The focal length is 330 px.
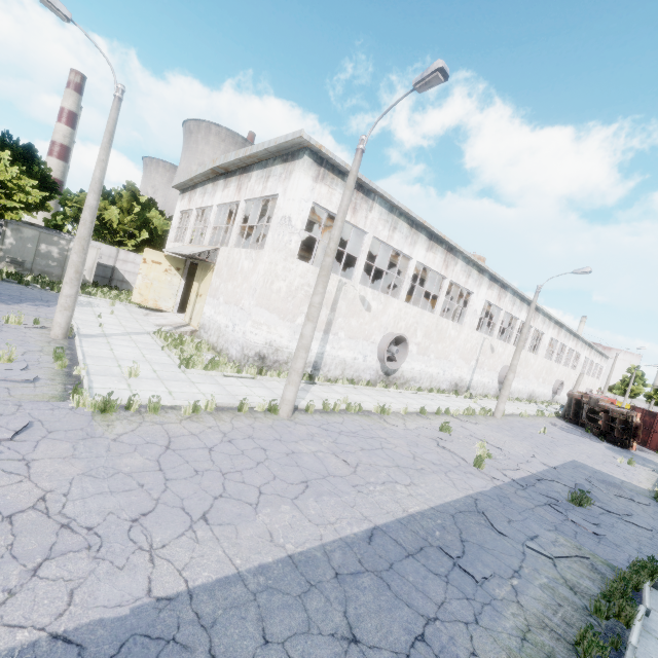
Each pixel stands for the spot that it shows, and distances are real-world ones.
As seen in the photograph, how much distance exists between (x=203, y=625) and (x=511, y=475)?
10.8m

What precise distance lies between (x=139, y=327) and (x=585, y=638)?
1903 centimetres

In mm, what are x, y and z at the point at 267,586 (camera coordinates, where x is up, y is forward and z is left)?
(-3281, 4191, 779)

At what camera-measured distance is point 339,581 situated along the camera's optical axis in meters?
4.61

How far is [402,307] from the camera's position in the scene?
19922mm

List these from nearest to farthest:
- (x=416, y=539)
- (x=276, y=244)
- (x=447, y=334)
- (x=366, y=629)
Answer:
(x=366, y=629), (x=416, y=539), (x=276, y=244), (x=447, y=334)

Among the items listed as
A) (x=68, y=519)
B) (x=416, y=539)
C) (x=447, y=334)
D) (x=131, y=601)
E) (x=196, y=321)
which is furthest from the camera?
(x=447, y=334)

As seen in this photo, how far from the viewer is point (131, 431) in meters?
6.92

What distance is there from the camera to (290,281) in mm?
14594

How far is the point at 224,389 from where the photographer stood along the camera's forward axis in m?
11.4

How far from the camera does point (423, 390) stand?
76.9 ft

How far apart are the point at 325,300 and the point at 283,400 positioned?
6940 millimetres

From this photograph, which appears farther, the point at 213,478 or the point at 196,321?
the point at 196,321

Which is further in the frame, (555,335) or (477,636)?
(555,335)

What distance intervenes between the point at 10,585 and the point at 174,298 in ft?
71.2

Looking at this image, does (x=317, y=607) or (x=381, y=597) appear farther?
(x=381, y=597)

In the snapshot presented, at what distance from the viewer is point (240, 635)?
351 centimetres

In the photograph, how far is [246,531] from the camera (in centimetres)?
504

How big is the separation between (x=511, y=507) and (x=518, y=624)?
4377 mm

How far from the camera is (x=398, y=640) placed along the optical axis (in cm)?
399

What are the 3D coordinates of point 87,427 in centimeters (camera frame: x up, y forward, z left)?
(-197, 660, 484)

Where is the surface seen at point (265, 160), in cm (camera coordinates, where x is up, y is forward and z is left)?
(836, 1636, 314)

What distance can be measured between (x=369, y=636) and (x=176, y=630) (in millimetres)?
2196
